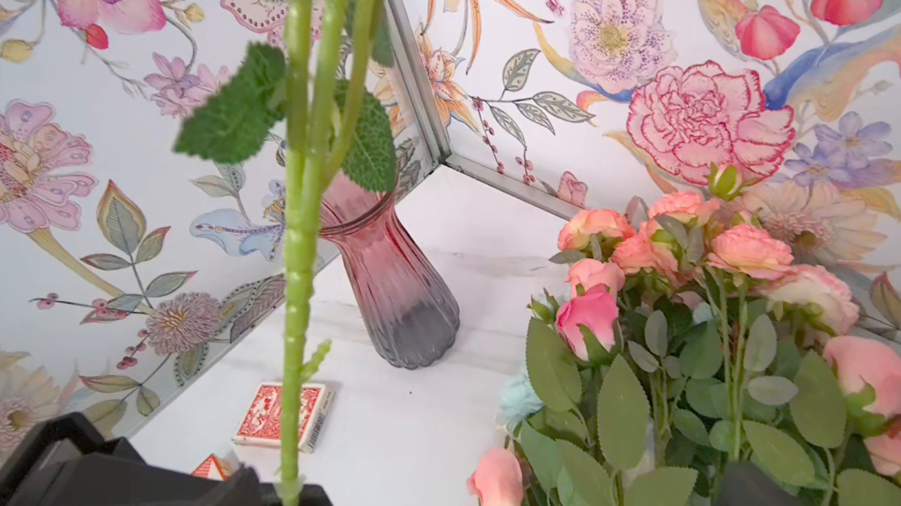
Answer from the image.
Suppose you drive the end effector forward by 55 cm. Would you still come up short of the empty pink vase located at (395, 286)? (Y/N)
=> N
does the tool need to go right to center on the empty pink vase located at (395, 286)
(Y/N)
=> N
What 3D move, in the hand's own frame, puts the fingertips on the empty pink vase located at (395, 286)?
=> left by 9.5 cm, down by 15.2 cm, forward by 32.0 cm
